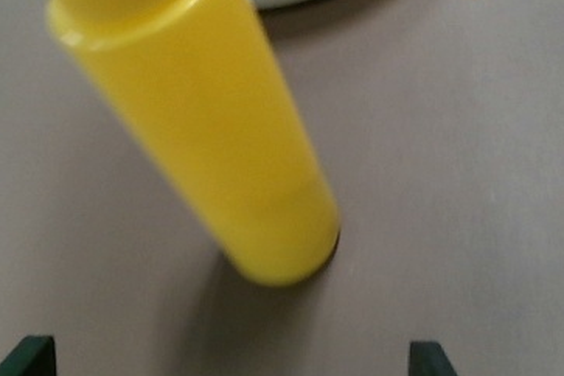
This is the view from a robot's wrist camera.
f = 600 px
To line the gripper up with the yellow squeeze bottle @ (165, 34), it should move 0.013m to the left and 0.084m up.
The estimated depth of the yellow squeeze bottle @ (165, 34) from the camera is 0.126m.
